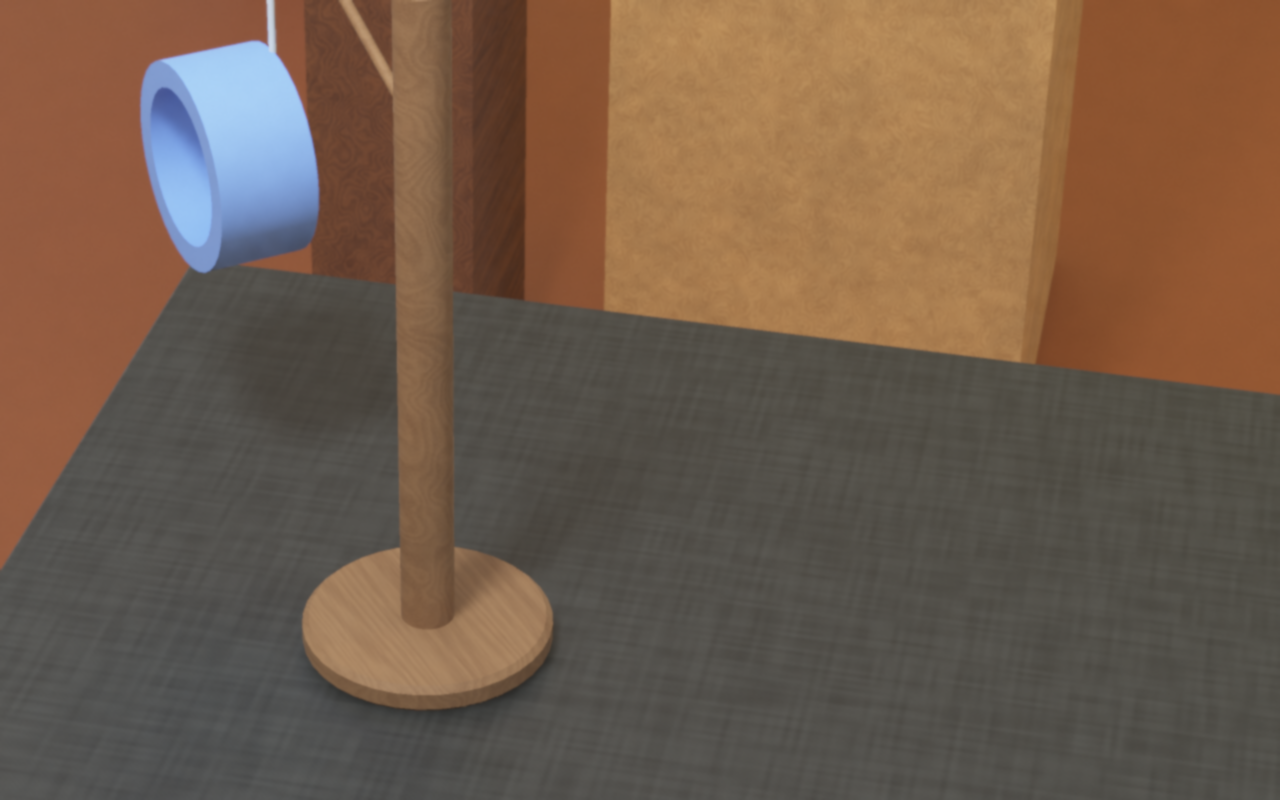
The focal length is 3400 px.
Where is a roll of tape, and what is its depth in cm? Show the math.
Position in the image: (238, 153)
Opposite edges: (205, 51), (254, 260)
Apparent size = √((254 − 205)² + (260 − 51)²) = 215 px
True size ≈ 9.9 cm
Depth = focal length × true size / apparent size = 3400 × 9.9 / 215 = 156.6 cm
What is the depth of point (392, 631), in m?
1.559
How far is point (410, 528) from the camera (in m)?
1.533
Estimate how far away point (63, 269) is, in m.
3.173
